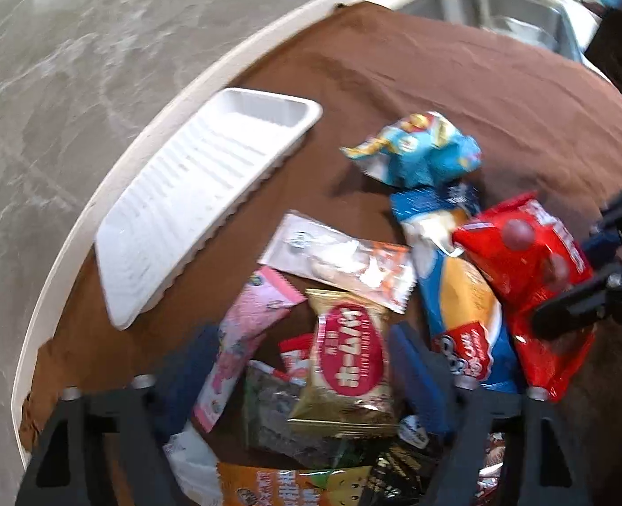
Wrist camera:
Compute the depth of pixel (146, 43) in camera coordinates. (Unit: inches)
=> Roughly 9.0 inches from the viewpoint.
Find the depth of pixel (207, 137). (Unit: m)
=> Estimated at 0.322 metres.
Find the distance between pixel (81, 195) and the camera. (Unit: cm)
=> Pixel (81, 195) sits about 27.0 centimetres away.
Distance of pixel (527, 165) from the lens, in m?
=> About 0.151 metres from the camera.
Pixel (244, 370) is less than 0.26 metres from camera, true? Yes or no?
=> Yes
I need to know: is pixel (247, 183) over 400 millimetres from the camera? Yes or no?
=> No
